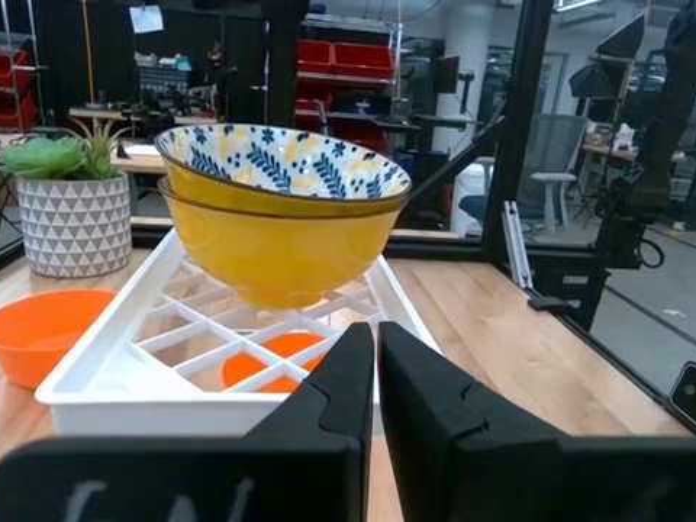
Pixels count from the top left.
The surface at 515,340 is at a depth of 54.5cm.
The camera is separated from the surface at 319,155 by 28.5cm.
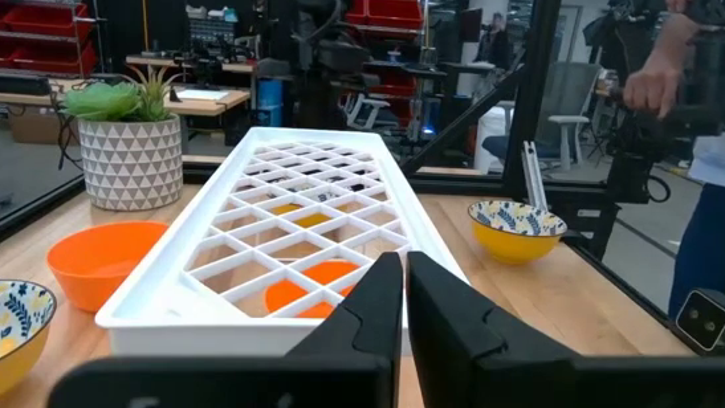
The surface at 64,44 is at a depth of 444.0cm.
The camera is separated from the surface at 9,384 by 28.9cm.
